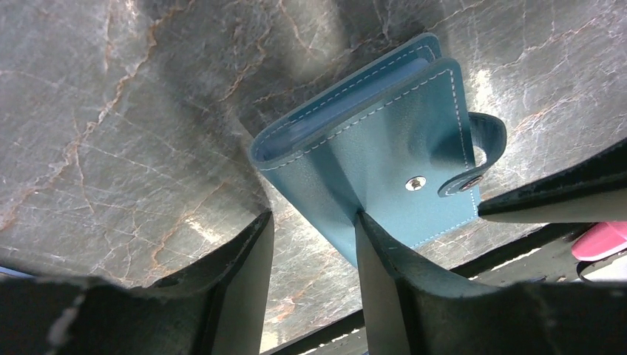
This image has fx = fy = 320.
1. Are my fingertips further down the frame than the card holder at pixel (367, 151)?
Yes.
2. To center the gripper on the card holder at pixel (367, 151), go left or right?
Right, as far as I can tell.
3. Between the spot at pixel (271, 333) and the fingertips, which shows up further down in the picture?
The spot at pixel (271, 333) is further down in the picture.
